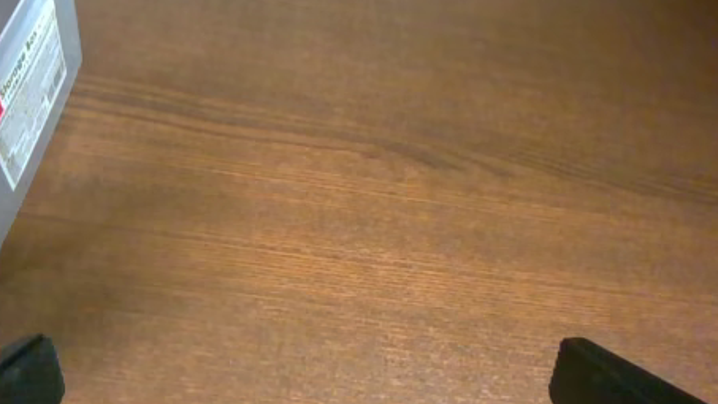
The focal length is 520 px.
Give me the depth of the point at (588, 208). Somewhere near 0.370 m.
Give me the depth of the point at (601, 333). Somewhere near 0.324 m.
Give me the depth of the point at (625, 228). Somewhere near 0.370 m.
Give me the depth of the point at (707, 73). Somewhere near 0.488 m.
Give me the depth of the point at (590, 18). Somewhere near 0.484 m.
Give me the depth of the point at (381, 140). Somewhere near 0.348 m.
